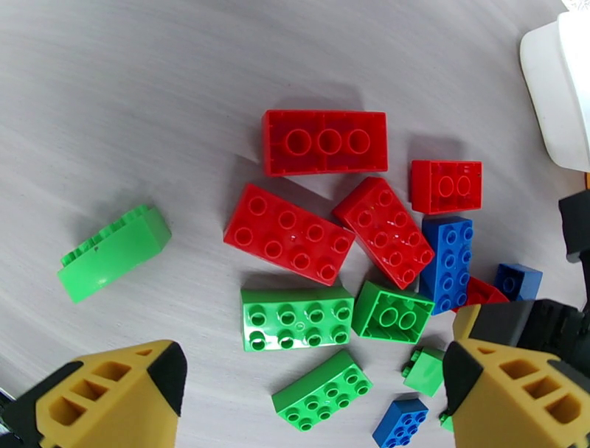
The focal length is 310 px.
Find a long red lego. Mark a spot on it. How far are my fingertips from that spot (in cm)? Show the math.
Where the fingertips would meet: pixel (313, 368), depth ~ 9.0 cm
Long red lego: pixel (304, 142), depth ~ 15.1 cm
Forward = object depth - fingertip depth = 15.1 - 9.0 = 6.1 cm
Right of the fingertips ~ -0.3 cm
Down from the fingertips ~ -8.5 cm
Total distance = sqrt(forward**2 + right**2 + down**2) = sqrt(6.1**2 + (-0.3)**2 + (-8.5)**2) = 10.5 cm
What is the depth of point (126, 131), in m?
0.142
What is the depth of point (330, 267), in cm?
16.4
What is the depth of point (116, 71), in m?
0.133
